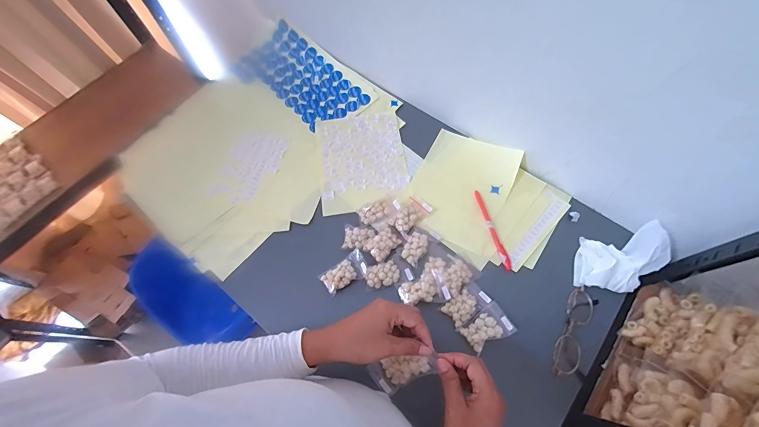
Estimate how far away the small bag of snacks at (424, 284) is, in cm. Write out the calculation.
Opposite edges: (400, 299), (445, 282)
Physical size parallel to the image plane ≈ 7.4 cm
Size in the image = √((445 - 400)² + (299 - 282)²) = 48 px
Focal length ≈ 330 px
Depth = focal length × physical size / size in the image = 330 × 7.4 / 48 = 50.9 cm
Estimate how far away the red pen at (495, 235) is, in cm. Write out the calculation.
Opposite edges: (474, 191), (510, 270)
Physical size parallel to the image plane ≈ 14.6 cm
Size in the image = √((510 - 474)² + (270 - 191)²) = 87 px
Depth = focal length × physical size / size in the image = 330 × 14.6 / 87 = 55.4 cm
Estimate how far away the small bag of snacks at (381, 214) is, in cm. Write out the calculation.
Opposite edges: (360, 222), (399, 202)
Physical size parallel to the image plane ≈ 7.5 cm
Size in the image = √((399 - 360)² + (222 - 202)²) = 44 px
Depth = focal length × physical size / size in the image = 330 × 7.5 / 44 = 56.2 cm
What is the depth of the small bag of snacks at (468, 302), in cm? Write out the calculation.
Opposite edges: (454, 326), (488, 295)
Physical size parallel to the image plane ≈ 7.0 cm
Size in the image = √((488 - 454)² + (326 - 295)²) = 46 px
Depth = focal length × physical size / size in the image = 330 × 7.0 / 46 = 50.2 cm
